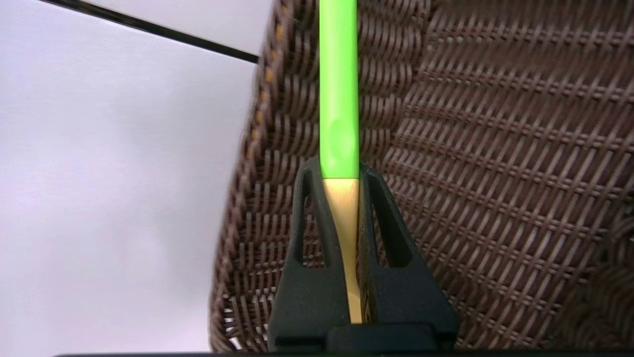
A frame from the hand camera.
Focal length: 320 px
- camera range to the spot at pixel (222, 95): 182 millimeters
- the spot at pixel (19, 118)–the spot at pixel (507, 26) distance: 240 millimeters
- the spot at pixel (121, 163) to the spot at pixel (222, 95) dist: 65 millimeters
- the spot at pixel (121, 163) z-depth: 168 millimeters
- closest to lens, the spot at pixel (468, 132) or the spot at pixel (19, 118): the spot at pixel (19, 118)
- camera range to the spot at pixel (368, 17): 175 millimeters
- the spot at pixel (16, 296) distance from viewpoint: 162 millimeters
